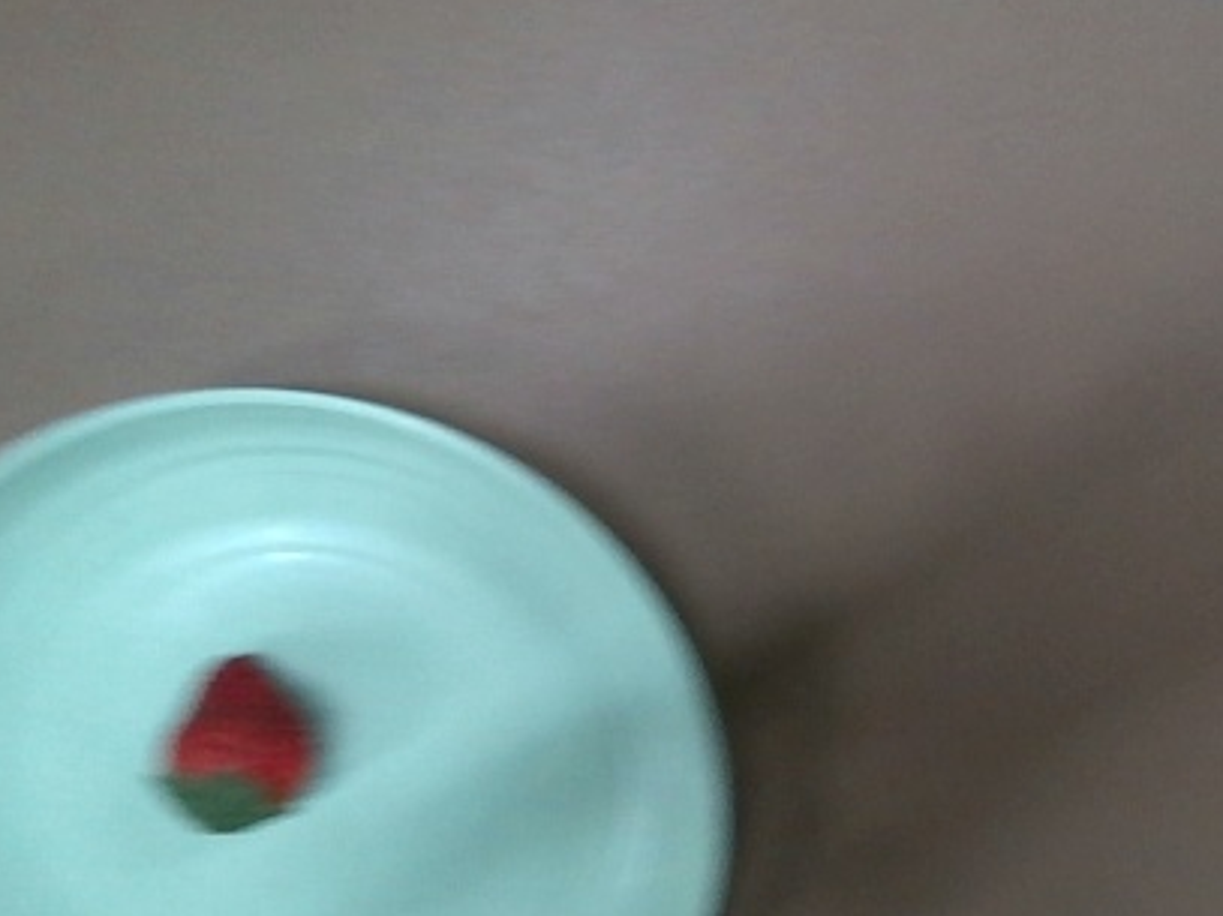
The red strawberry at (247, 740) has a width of 32 mm.
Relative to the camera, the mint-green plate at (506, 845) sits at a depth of 283 mm.
